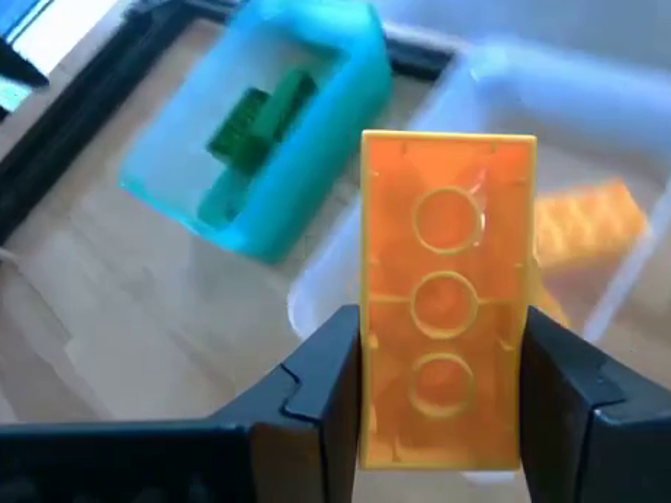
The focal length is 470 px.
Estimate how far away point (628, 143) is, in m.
0.272
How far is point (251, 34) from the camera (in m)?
0.384
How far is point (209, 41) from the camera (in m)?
0.488
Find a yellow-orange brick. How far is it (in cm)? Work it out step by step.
Position in the image: (446, 322)
Edges: (443, 470), (449, 134)
Size in pixels = √((449 − 443)² + (470 − 134)²) = 336 px
Physical size ≈ 6.2 cm
Depth = focal length × physical size ÷ size in pixels = 470 × 6.2 ÷ 336 = 8.7 cm
